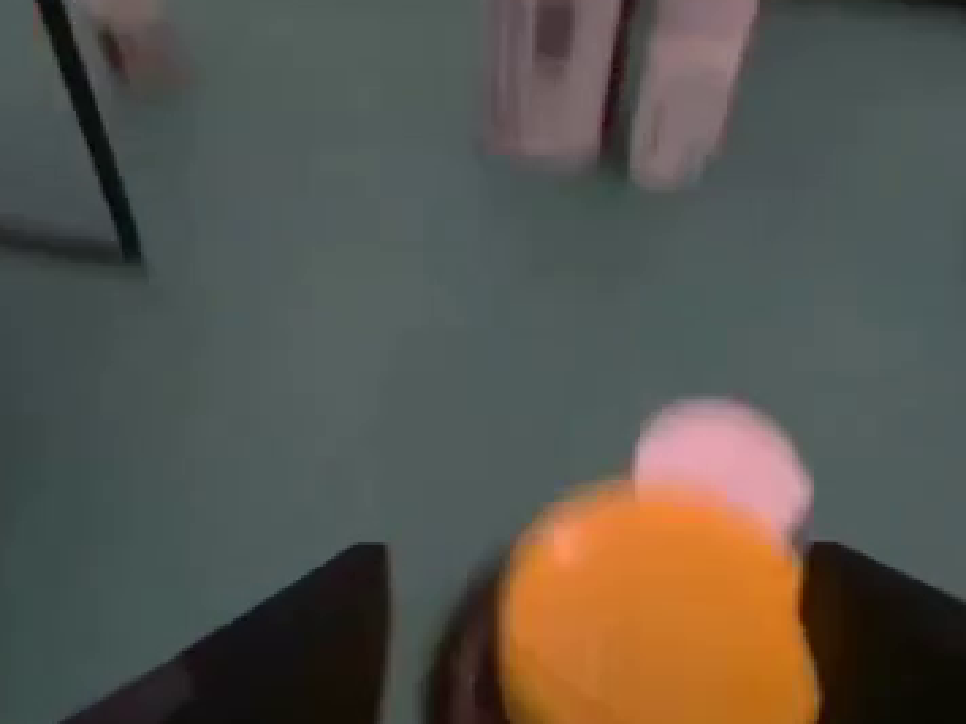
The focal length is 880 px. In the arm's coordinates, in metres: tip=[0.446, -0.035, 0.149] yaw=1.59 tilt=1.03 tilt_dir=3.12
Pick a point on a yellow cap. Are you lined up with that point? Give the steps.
Yellow cap: at (660, 649)
Spot straight below the gripper: (579, 658)
Error right in the image: about 0.012 m
Error up in the image: about 0.002 m
Image right, in the arm's axes = (cos(yaw), sin(yaw)) = (cos(1.59), sin(1.59)) = (-0.019, 1.000)
Image up, in the arm's axes = (-sin(yaw), cos(yaw)) = (-1.000, -0.019)
Move = error right * image right + error up * image up = 0.012 * (-0.019, 1.000) + 0.002 * (-1.000, -0.019) = (-0.002, 0.012) m
Goal = tip + move = (0.446, -0.035) + (-0.002, 0.012) = (0.444, -0.023) m
Distance to move = sqrt((-0.002)^2 + 0.012^2) = 0.012 m
Lined up (within 0.02 m)? 0.012 < 0.02, so yes
